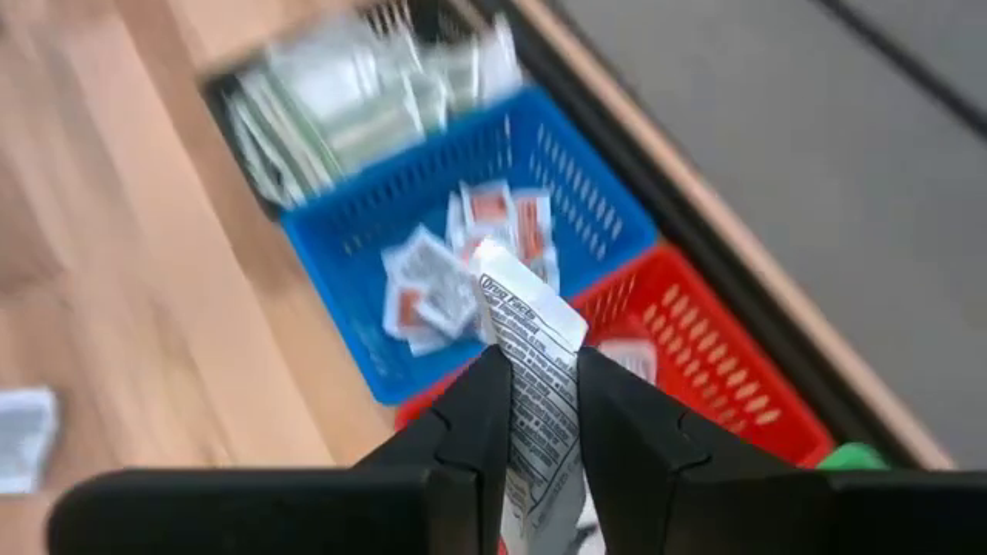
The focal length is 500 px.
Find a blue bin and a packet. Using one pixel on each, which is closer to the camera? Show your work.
Blue bin: at (515, 144), depth ≈ 29.7 cm
Packet: at (28, 407), depth ≈ 26.8 cm
Depths: 26.8 < 29.7
Closer: packet
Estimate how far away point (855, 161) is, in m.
1.312
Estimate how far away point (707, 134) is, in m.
1.342
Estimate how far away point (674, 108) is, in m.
1.371
